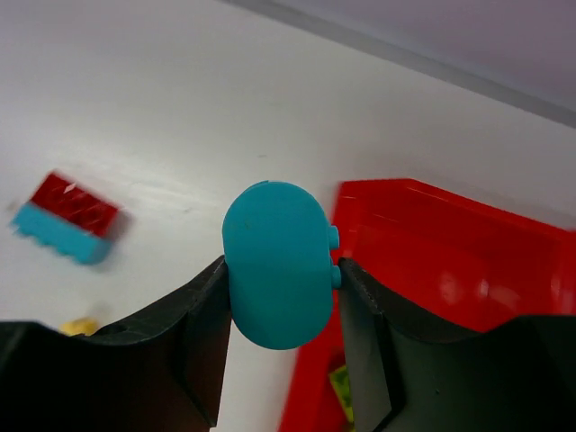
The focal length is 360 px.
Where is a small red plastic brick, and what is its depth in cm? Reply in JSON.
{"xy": [58, 195], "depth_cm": 27.7}
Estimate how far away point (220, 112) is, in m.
0.333
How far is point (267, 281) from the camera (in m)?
0.130
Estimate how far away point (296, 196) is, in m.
0.128
